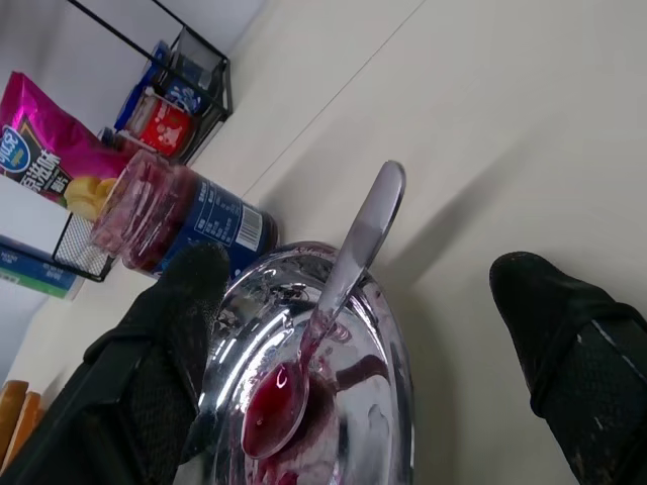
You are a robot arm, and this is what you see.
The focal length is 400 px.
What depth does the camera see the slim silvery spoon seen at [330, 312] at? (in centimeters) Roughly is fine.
That's 13cm.
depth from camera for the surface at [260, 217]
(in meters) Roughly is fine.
Estimated at 0.22m.
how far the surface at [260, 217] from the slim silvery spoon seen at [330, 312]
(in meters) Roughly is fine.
~0.10m
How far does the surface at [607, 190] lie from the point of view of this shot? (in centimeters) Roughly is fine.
It's about 11cm away.
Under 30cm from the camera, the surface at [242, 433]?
yes
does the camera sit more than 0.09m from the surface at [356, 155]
yes
